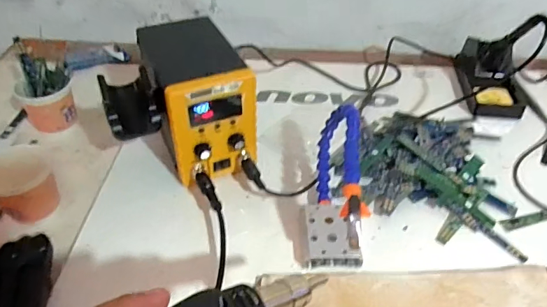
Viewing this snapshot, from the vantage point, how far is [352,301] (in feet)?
1.295

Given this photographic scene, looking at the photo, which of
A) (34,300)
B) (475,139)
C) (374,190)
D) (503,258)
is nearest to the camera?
(34,300)

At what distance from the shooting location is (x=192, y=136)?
0.457 metres

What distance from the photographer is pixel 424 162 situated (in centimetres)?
51.3

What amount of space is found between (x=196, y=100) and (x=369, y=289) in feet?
0.820

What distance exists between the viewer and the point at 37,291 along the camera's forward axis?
0.399 m

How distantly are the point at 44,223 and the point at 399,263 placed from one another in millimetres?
373

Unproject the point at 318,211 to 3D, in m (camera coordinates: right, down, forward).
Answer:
(0.048, 0.061, 0.458)

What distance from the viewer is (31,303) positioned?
38.7 centimetres

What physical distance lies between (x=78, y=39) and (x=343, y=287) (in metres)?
0.679

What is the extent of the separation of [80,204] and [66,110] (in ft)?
0.506

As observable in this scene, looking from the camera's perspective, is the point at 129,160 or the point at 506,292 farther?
the point at 129,160

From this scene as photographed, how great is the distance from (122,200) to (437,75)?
1.687 ft

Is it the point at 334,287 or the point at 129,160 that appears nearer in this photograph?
the point at 334,287

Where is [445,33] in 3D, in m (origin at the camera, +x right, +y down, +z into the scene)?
(0.313, -0.218, 0.784)

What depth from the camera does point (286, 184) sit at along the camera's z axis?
520 millimetres

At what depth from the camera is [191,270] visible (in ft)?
1.400

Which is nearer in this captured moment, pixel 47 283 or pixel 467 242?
pixel 47 283

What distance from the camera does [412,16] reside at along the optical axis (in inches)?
31.08

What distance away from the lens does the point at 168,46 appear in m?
0.552

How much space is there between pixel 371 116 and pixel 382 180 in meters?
0.133

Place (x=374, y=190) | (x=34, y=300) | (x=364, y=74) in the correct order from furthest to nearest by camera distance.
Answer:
(x=364, y=74)
(x=374, y=190)
(x=34, y=300)

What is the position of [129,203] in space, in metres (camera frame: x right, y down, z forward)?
(-0.169, 0.058, 0.505)
